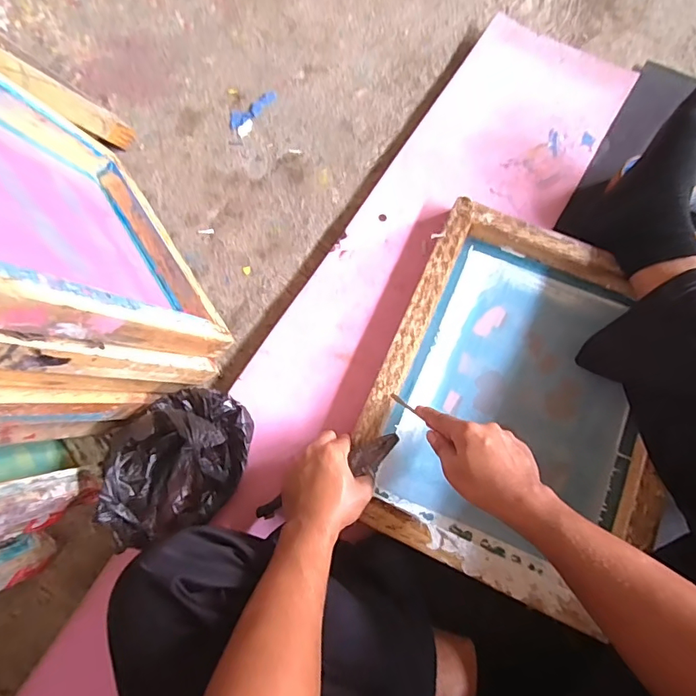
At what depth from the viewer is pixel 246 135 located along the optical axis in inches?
31.53

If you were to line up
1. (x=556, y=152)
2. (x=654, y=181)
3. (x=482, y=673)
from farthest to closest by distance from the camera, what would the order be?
(x=556, y=152), (x=654, y=181), (x=482, y=673)

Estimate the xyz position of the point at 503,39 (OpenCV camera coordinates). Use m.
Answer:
(0.266, -0.528, 0.810)

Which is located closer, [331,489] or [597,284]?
[331,489]

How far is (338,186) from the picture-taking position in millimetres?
769

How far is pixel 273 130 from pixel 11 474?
63.1 cm

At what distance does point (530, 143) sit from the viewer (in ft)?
2.498

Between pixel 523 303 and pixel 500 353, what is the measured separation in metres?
0.084

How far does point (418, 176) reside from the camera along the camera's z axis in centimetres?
74.6

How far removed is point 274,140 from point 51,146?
1.077 feet

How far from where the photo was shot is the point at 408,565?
573 mm

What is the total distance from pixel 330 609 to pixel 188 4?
1.032 meters

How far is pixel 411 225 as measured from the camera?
723mm

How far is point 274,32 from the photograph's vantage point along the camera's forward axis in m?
0.866

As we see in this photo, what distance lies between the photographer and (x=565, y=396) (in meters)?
0.638

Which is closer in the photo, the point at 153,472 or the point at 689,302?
the point at 689,302

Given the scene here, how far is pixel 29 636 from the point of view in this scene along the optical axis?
57.4 centimetres

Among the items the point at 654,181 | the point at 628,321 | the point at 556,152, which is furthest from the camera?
the point at 556,152

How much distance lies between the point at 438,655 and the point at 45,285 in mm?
517

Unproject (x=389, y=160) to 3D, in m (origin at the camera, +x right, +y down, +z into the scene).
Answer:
(0.067, -0.302, 0.763)

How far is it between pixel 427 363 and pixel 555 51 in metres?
0.595

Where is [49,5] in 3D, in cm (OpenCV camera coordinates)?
(-55.9, -64.0, 88.5)
